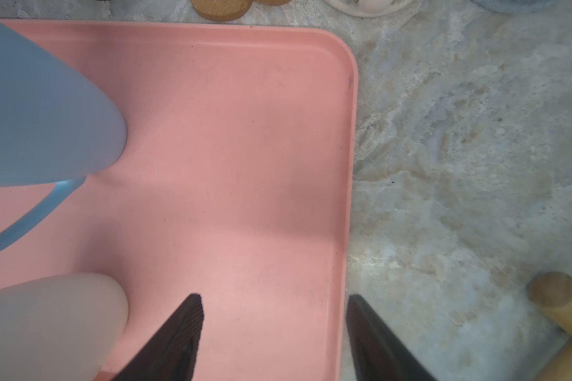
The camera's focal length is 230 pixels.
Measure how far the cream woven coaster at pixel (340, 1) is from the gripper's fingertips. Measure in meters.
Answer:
About 0.204 m
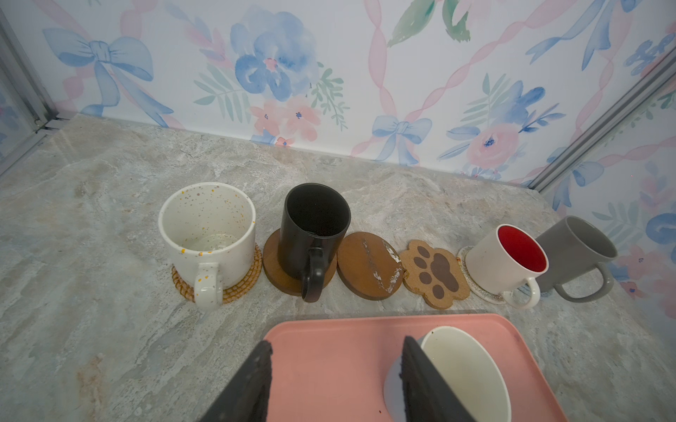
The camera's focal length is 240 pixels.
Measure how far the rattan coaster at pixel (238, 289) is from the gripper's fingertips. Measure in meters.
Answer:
About 0.239 m
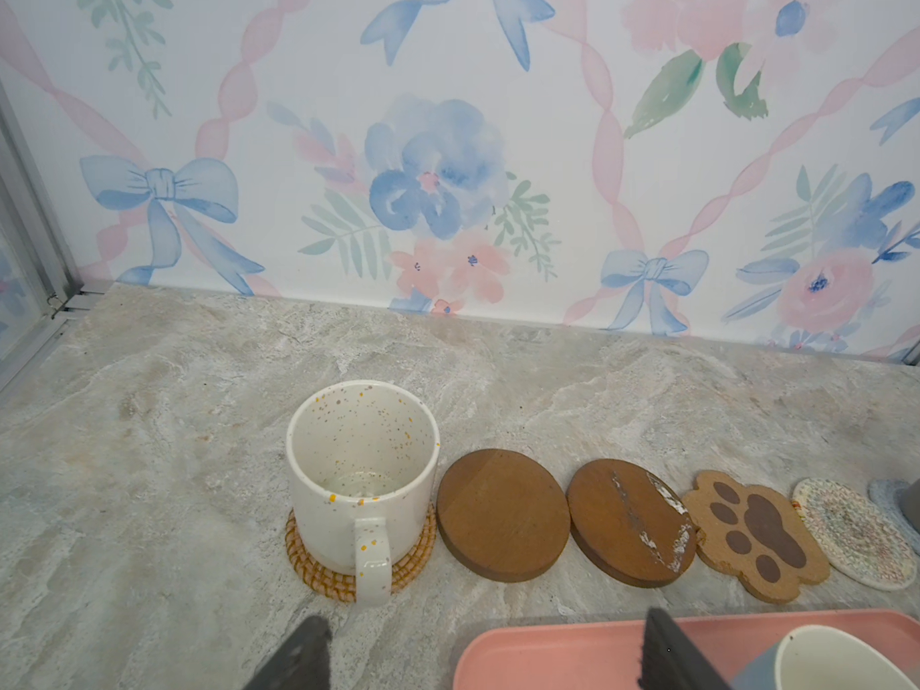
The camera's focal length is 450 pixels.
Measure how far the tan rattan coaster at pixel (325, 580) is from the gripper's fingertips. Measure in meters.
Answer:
About 0.239 m
